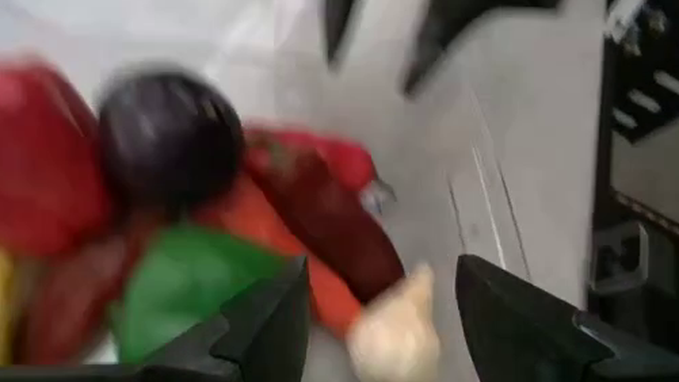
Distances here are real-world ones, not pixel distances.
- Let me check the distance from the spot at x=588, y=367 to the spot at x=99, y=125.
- Just about 19.8 cm.
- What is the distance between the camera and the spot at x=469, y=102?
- I'd say 39.0 cm.
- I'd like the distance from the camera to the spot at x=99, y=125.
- I'd say 19.0 cm.
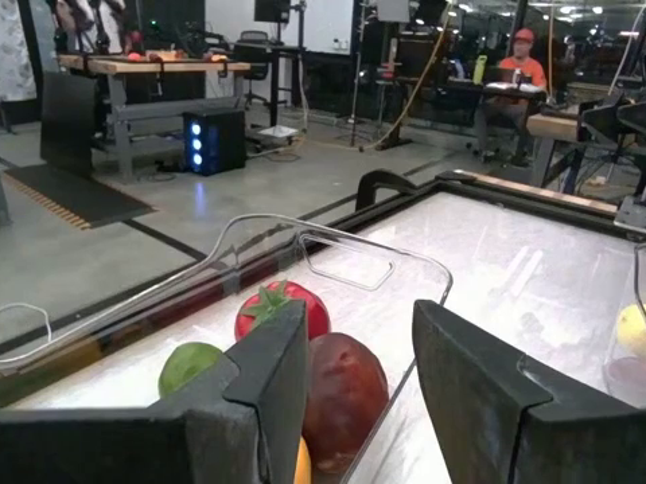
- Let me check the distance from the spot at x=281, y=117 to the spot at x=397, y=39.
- Just about 157.8 cm.
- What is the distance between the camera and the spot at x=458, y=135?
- I'd say 434.9 cm.
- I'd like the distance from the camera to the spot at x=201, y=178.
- I'd say 322.0 cm.
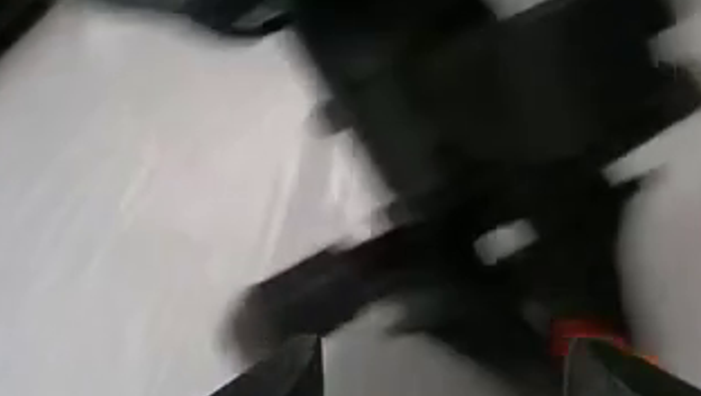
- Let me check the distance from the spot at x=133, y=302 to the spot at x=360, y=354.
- Just about 9.8 cm.
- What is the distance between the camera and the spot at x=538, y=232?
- I'd say 20.4 cm.
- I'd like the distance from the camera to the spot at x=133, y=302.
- I'd say 29.7 cm.
